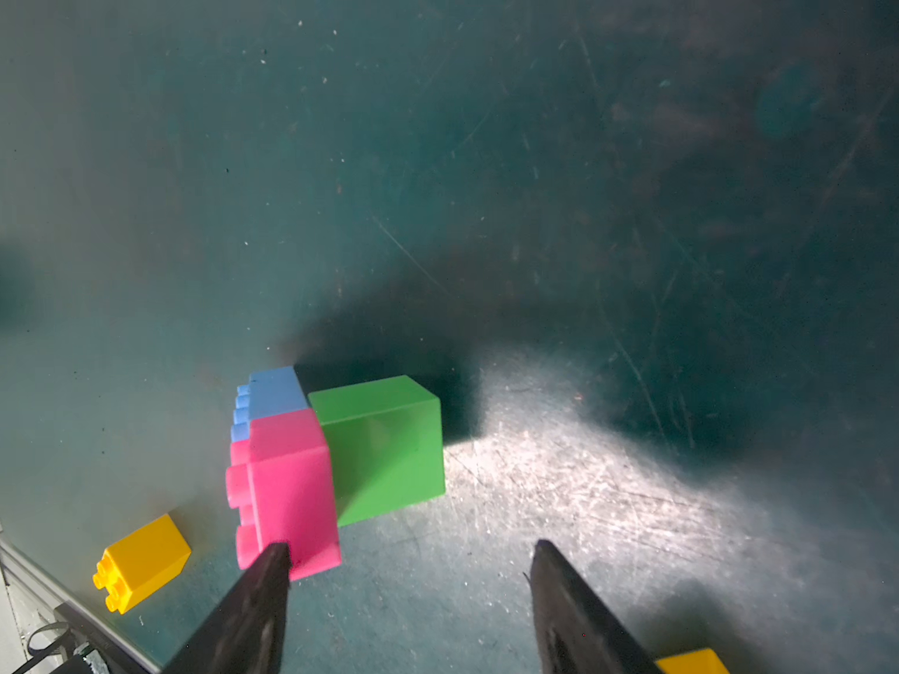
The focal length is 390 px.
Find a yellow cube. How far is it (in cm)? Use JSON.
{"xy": [142, 562], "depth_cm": 25.4}
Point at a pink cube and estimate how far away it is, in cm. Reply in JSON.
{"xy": [279, 475], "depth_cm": 9.6}
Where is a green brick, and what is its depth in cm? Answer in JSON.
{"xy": [380, 419], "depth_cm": 12.1}
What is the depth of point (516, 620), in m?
0.151
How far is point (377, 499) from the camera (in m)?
0.124
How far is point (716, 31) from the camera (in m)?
0.095
